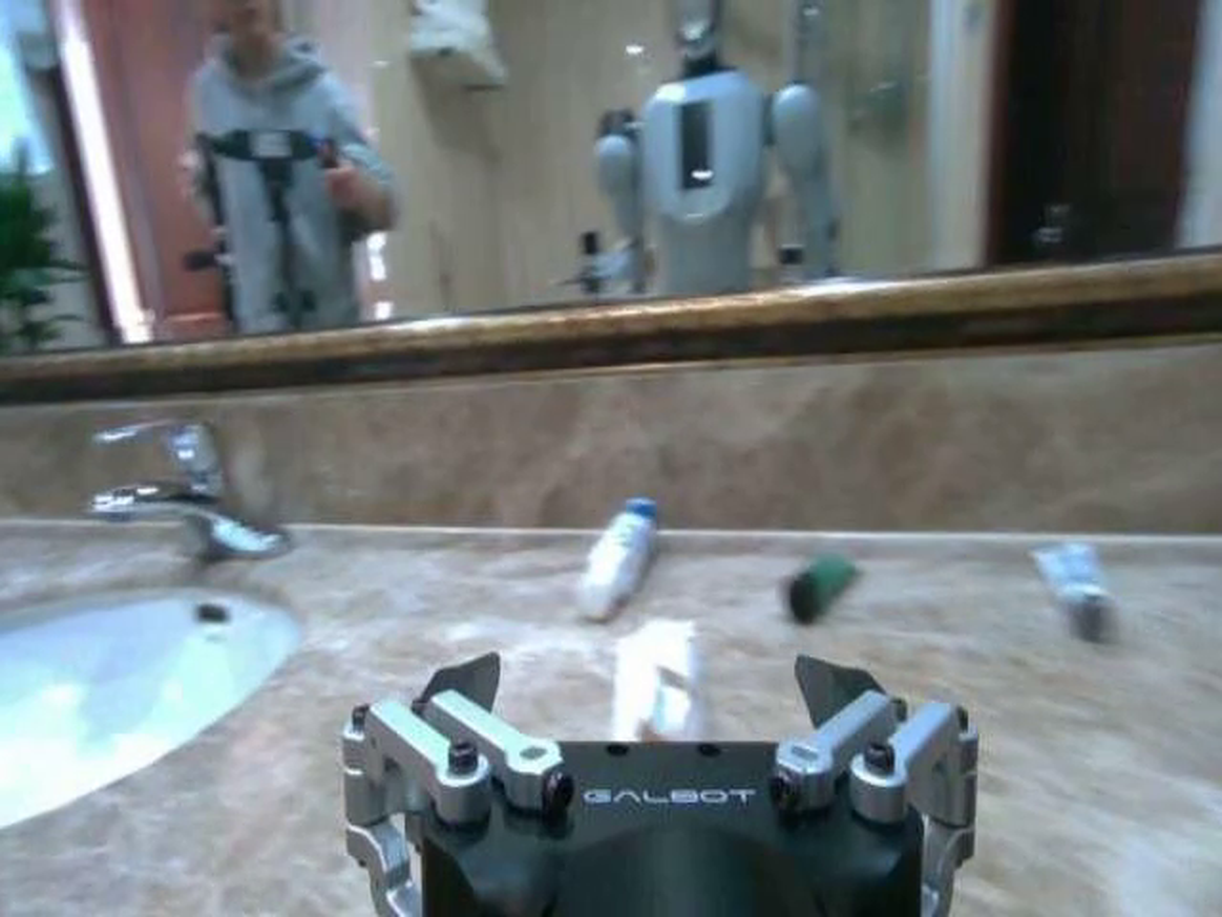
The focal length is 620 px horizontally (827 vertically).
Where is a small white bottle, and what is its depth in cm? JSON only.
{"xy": [621, 554], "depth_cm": 52.0}
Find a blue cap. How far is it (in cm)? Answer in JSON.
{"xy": [642, 507], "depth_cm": 59.4}
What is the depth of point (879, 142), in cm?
228.6
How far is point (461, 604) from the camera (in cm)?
55.0
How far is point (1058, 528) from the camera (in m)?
0.554
